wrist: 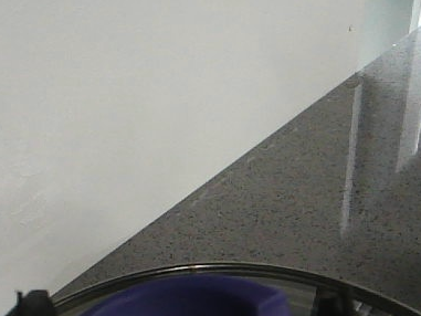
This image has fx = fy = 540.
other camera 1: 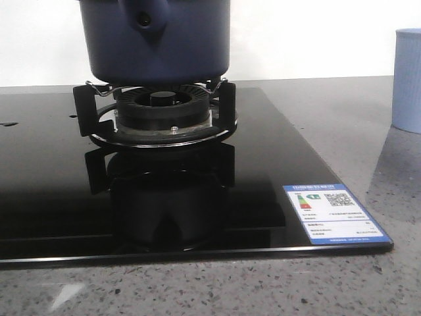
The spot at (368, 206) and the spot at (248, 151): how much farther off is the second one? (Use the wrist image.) 89 millimetres
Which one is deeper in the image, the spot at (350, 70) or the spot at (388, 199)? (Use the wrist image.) The spot at (350, 70)
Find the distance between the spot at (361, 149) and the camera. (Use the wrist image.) 551 millimetres
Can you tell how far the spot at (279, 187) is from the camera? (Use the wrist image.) 502 millimetres
